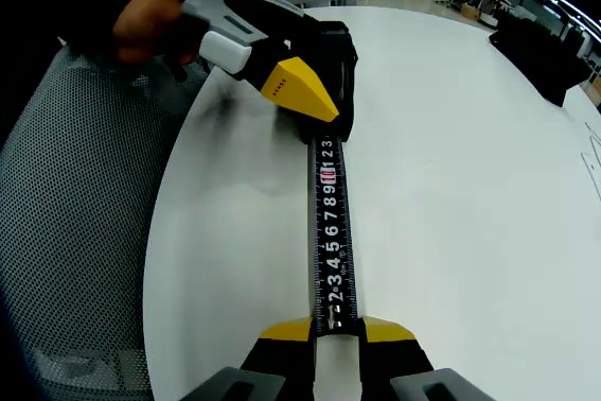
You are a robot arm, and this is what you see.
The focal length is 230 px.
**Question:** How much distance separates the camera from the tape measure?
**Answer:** 0.116 m

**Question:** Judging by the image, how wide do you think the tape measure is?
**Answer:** 0.022 m

